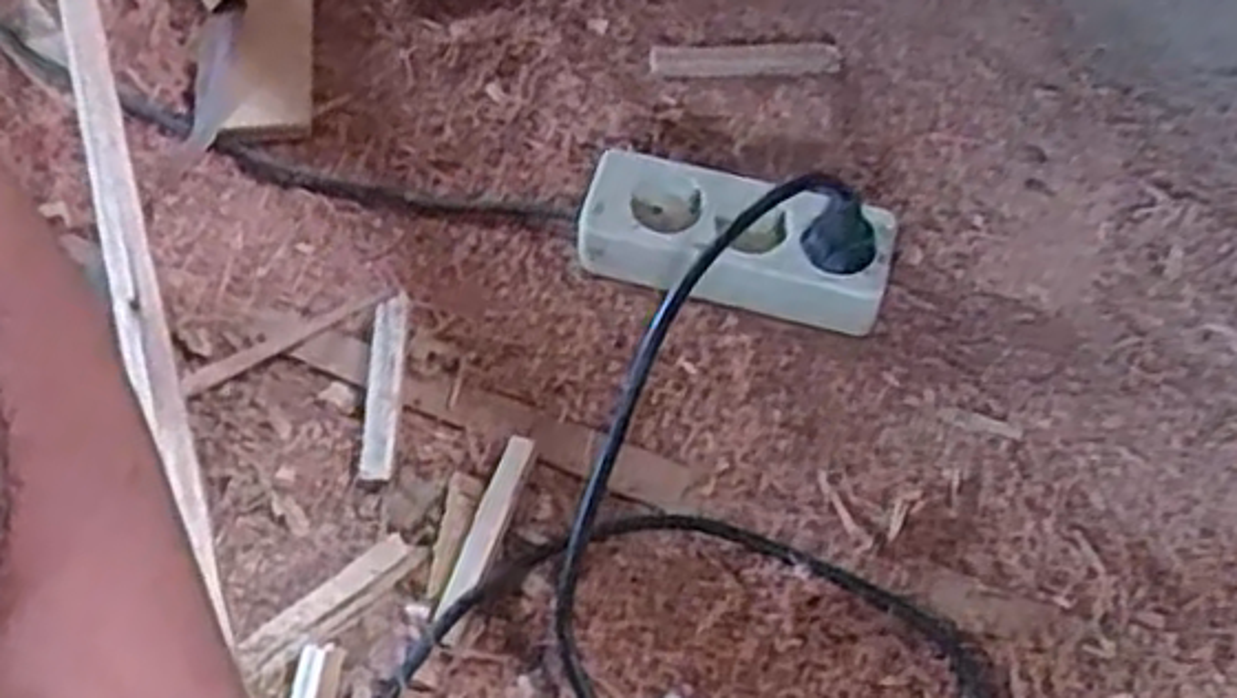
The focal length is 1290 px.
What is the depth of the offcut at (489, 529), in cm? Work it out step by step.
Endpoints: (528, 438), (443, 642)
Real size ~ 10.1 cm
Size in pixels = sqrt((528 - 443)**2 + (642 - 438)**2) = 221 px
Depth = focal length * real size / size in pixels = 1290 * 10.1 / 221 = 59.0 cm
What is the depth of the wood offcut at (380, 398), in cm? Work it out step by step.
Endpoints: (391, 295), (375, 482)
Real size ~ 9.3 cm
Size in pixels = sqrt((391 - 375)**2 + (482 - 295)**2) = 188 px
Depth = focal length * real size / size in pixels = 1290 * 9.3 / 188 = 63.8 cm
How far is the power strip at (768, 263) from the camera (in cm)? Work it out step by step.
Endpoints: (582, 204), (888, 275)
Real size ~ 16.1 cm
Size in pixels = sqrt((888 - 582)**2 + (275 - 204)**2) = 314 px
Depth = focal length * real size / size in pixels = 1290 * 16.1 / 314 = 66.1 cm
